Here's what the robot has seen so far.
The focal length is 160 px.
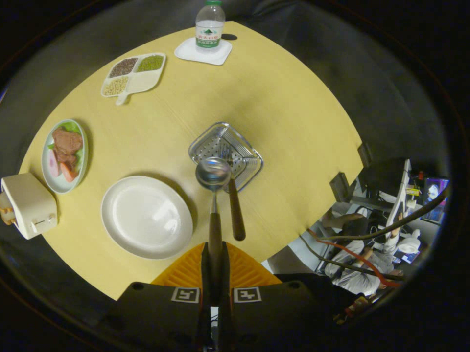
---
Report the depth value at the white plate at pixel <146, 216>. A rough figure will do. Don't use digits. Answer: Two hundred ninety-one millimetres
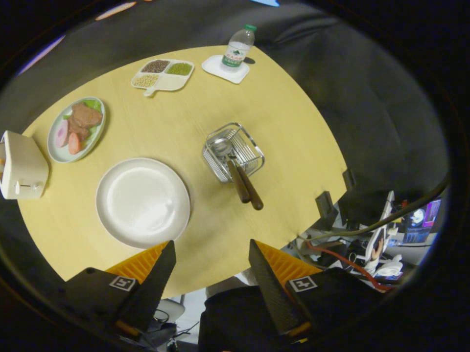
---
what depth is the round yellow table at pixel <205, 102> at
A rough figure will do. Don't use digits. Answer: Three hundred seventy-five millimetres
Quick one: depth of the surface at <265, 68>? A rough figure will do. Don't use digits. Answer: Four hundred seventy-six millimetres
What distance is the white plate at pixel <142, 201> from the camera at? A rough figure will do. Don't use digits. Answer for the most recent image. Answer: Two hundred ninety millimetres
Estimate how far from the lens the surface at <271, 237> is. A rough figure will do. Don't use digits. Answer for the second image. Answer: Three hundred sixty-seven millimetres
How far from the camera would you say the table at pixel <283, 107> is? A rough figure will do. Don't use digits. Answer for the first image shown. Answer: Three hundred forty-nine millimetres
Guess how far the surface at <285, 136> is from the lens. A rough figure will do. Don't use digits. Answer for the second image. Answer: Four hundred twenty-six millimetres
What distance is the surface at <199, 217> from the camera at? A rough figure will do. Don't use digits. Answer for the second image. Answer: Three hundred twenty-five millimetres
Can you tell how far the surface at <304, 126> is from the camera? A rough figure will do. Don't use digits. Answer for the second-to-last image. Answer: Three hundred sixty millimetres
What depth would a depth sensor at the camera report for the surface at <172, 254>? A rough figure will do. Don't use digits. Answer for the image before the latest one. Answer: Two hundred eighty-eight millimetres
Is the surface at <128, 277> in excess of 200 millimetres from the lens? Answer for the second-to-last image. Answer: Yes
